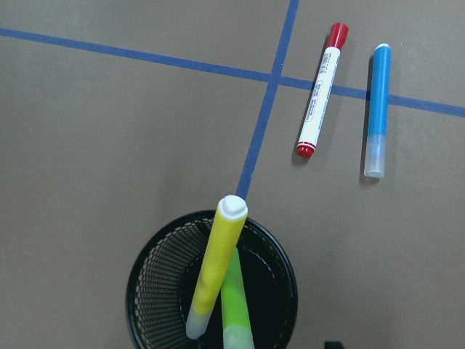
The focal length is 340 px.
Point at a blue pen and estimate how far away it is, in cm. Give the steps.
Location: (381, 56)
Endpoints: (369, 110), (386, 111)
Size in pixels = sqrt((386 - 369)^2 + (111 - 110)^2) = 17 px
True size: about 1.4 cm
Depth = focal length * true size / size in pixels = 340 * 1.4 / 17 = 28.0 cm
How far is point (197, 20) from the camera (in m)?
0.363
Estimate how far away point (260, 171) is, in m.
0.295
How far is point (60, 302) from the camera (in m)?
0.272
